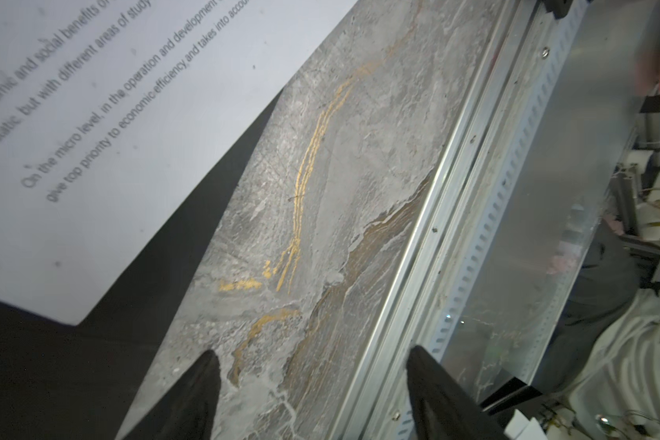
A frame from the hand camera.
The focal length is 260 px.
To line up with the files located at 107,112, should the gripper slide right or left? left
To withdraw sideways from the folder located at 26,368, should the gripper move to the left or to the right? right
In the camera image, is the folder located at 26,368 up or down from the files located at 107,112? down
